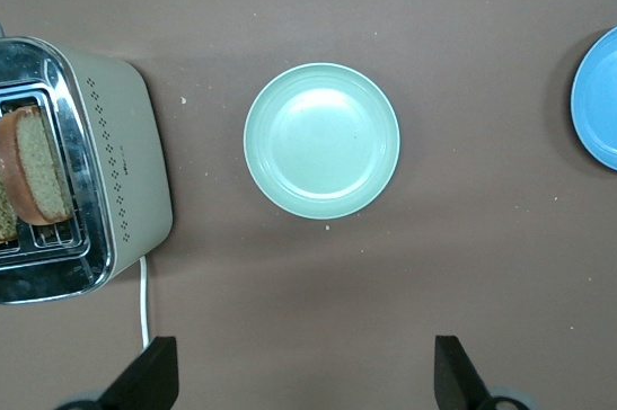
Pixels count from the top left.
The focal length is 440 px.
Which half of the picture would contain the toaster, left or right, after a flip that keeps the top and bottom edges where they are?
Answer: Right.
Where would you grab the toaster, its right or left side, to pull it in toward the middle of the image?
Answer: Right.
